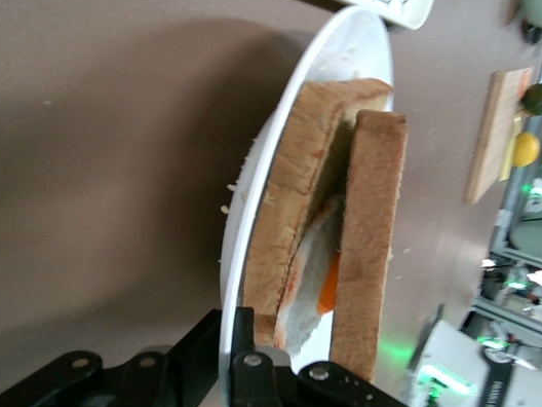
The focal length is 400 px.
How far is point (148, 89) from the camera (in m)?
0.15
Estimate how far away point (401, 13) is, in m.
0.30
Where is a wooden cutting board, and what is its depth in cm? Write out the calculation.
Location: (508, 84)
Endpoints: (484, 193), (512, 70)
Span in pixels = sqrt((512 - 484)^2 + (193 - 70)^2) = 126 px
True span: about 24.7 cm
Distance from the camera = focal length * true span / span in pixels = 400 * 24.7 / 126 = 78.4 cm
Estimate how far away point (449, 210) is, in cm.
66.0
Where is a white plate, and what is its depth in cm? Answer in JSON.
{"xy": [351, 48], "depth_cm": 19.0}
